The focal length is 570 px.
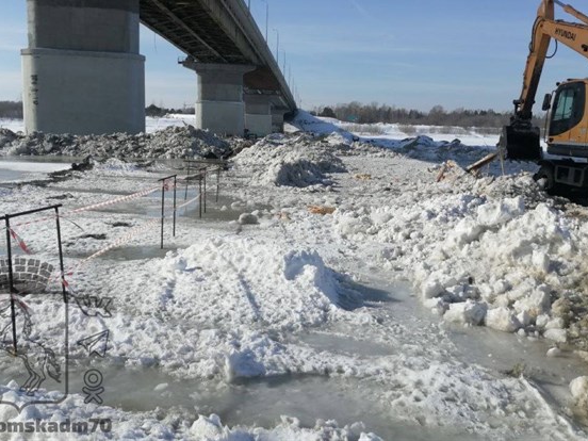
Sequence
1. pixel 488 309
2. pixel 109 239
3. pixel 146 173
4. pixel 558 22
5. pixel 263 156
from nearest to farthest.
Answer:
pixel 488 309
pixel 109 239
pixel 558 22
pixel 146 173
pixel 263 156

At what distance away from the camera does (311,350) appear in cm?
559

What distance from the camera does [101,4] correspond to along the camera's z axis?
99.5 ft

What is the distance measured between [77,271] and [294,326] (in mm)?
3501

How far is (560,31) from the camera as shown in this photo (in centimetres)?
1623

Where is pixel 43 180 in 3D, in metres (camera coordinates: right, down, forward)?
(-7.89, -1.26, 18.11)

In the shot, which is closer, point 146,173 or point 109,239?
point 109,239

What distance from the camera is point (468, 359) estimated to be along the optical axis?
556 cm

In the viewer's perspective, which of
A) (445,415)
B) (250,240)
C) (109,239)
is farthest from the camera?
(109,239)

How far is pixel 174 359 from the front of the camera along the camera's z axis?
5.21 metres

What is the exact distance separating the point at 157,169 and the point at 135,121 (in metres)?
10.4

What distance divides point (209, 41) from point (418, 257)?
142 ft

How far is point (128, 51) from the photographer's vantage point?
31540mm

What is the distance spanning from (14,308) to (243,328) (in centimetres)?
221

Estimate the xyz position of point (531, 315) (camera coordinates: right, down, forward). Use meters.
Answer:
(2.64, 1.06, 6.36)

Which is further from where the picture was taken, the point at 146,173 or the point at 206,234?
the point at 146,173

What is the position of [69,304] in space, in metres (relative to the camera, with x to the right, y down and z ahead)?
(-2.47, 0.92, 6.34)

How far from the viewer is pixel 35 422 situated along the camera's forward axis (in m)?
3.88

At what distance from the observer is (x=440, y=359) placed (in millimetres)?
5538

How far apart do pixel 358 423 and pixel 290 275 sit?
3.28 metres

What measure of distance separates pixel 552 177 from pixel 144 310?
12.0 m

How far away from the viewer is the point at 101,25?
100 feet
